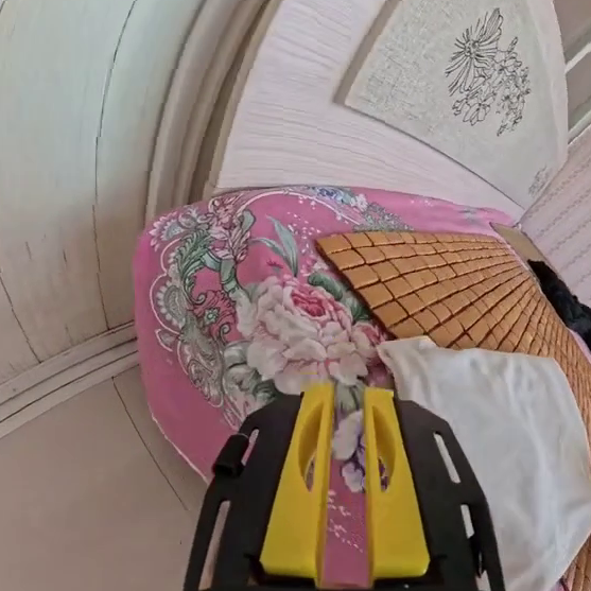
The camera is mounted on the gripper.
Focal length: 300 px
<question>Between pixel (166, 418) and pixel (441, 178), how much farther out is the latter in inches? No need to be exact.</question>
<answer>Approximately 8 in.</answer>
<question>I want to know how far pixel (387, 171) is from the camera. In inches, please. No need to be exact.</question>
<answer>Approximately 20 in.</answer>
<question>From where this photo was taken, how far away is pixel (305, 550) in inches? No need to be exact.</question>
<answer>Approximately 2 in.</answer>
